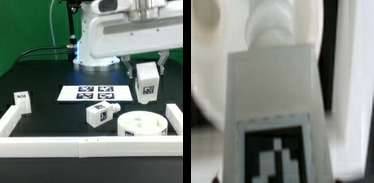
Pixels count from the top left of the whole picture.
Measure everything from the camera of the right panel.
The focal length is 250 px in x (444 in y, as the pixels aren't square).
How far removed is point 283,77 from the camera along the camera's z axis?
0.087 meters

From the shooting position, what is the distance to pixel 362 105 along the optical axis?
0.199 meters

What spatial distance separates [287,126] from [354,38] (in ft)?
0.389

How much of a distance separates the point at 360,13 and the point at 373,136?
92mm

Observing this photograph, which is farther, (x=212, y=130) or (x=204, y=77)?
(x=212, y=130)

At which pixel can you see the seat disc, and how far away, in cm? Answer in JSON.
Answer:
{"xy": [226, 16], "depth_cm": 18.4}

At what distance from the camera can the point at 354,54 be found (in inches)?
7.37

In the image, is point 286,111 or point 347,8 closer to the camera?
point 286,111

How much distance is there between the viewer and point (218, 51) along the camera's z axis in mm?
182

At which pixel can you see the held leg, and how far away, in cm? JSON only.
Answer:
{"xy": [277, 134], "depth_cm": 7.9}

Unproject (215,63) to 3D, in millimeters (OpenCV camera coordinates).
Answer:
(-50, -11, 181)

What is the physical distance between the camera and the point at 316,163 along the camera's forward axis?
0.254ft

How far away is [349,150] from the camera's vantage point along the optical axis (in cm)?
20.8

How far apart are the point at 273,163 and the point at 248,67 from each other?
0.90 inches

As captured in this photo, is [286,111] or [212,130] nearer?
[286,111]

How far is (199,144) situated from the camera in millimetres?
205

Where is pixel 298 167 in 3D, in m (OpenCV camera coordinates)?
(0.005, 0.013, 0.076)

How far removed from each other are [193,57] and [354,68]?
0.385 feet

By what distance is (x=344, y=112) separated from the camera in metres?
0.204
